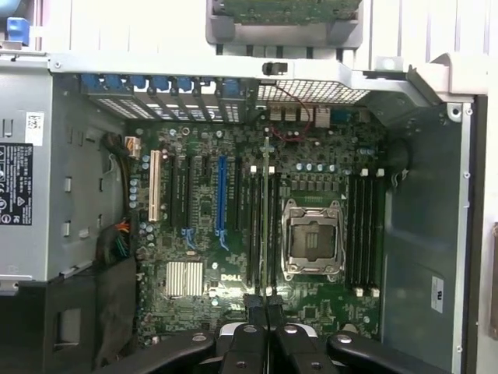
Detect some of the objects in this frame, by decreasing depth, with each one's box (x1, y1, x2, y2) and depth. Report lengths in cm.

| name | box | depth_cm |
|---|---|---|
| silver CPU socket | [281, 199, 345, 281] | 38.6 |
| green circuit board | [128, 110, 385, 345] | 38.6 |
| gray plastic holder | [206, 0, 364, 49] | 38.2 |
| blue plastic part | [331, 110, 350, 123] | 37.9 |
| blue plastic part | [215, 156, 229, 250] | 37.1 |
| blue plastic part | [181, 228, 196, 250] | 37.0 |
| blue plastic part | [223, 79, 240, 97] | 26.6 |
| blue plastic part | [129, 75, 146, 89] | 26.4 |
| blue plastic part | [152, 76, 170, 91] | 26.4 |
| blue plastic part | [177, 77, 192, 92] | 26.4 |
| blue plastic part | [104, 74, 123, 90] | 26.3 |
| blue plastic part | [81, 73, 100, 89] | 26.3 |
| blue plastic part | [6, 17, 30, 46] | 24.0 |

